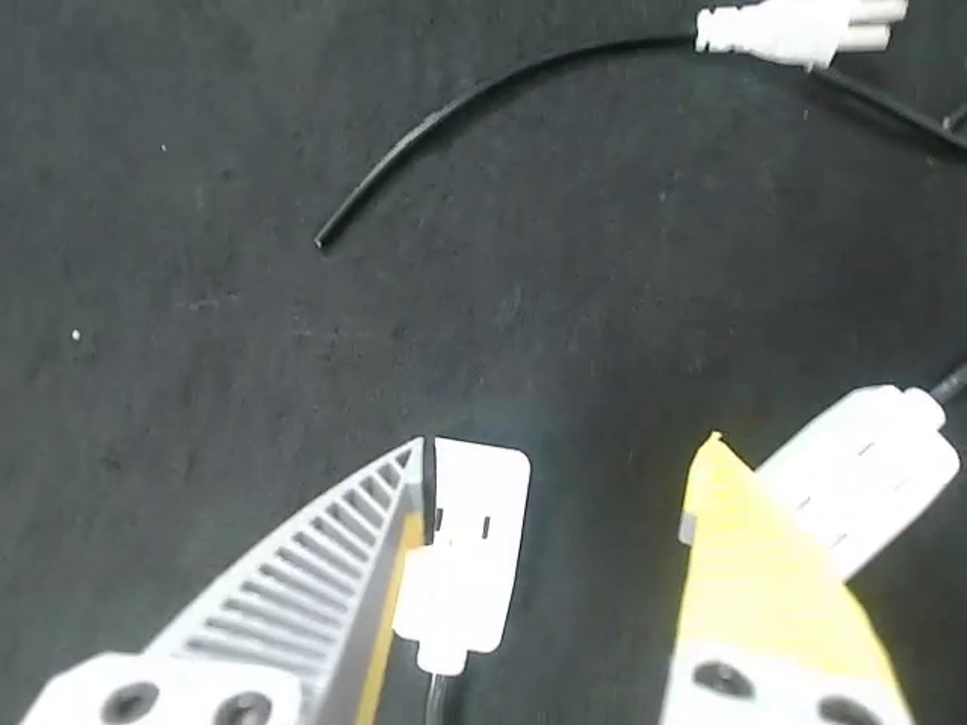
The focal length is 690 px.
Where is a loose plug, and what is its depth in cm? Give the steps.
Pixel: (801, 27)
Opposite edges: (697, 35), (890, 35)
Span in pixels = 890 - 697 = 193 px
Actual span ≈ 5.3 cm
Depth = focal length × actual span / span in pixels = 690 × 5.3 / 193 = 18.9 cm
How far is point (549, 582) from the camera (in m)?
0.187
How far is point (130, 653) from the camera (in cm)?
18.4
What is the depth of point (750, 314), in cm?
19.5
